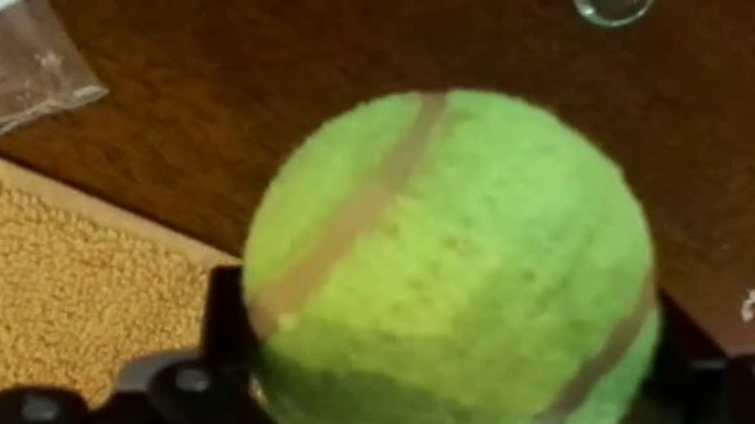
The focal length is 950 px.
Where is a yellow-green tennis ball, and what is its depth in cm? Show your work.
Location: (452, 292)
Opposite edges: (254, 324), (653, 267)
Size in the image = sqrt((653 - 254)^2 + (324 - 267)^2) = 403 px
True size ≈ 5.6 cm
Distance from the camera = focal length * true size / size in the image = 950 * 5.6 / 403 = 13.2 cm
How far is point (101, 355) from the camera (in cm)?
23.4
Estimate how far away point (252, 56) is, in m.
0.209
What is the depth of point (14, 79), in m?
0.196
